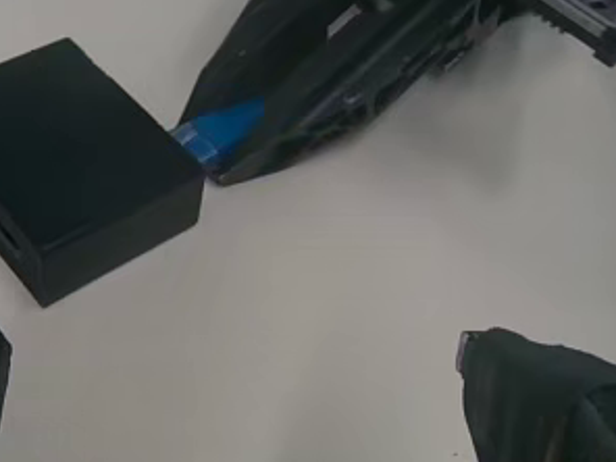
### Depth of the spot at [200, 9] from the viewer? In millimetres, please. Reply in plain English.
In camera coordinates, the spot at [200, 9] has a depth of 237 millimetres.

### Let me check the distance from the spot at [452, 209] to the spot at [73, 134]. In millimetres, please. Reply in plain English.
From the spot at [452, 209] to the spot at [73, 134] it is 92 millimetres.

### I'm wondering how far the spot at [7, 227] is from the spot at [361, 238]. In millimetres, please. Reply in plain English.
Measured in 3D, the distance from the spot at [361, 238] to the spot at [7, 227] is 80 millimetres.

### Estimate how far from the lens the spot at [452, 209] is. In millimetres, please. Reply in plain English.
Looking through the camera, the spot at [452, 209] is about 208 millimetres away.

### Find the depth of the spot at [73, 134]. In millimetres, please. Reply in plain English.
Along the camera's viewing axis, the spot at [73, 134] is 175 millimetres out.

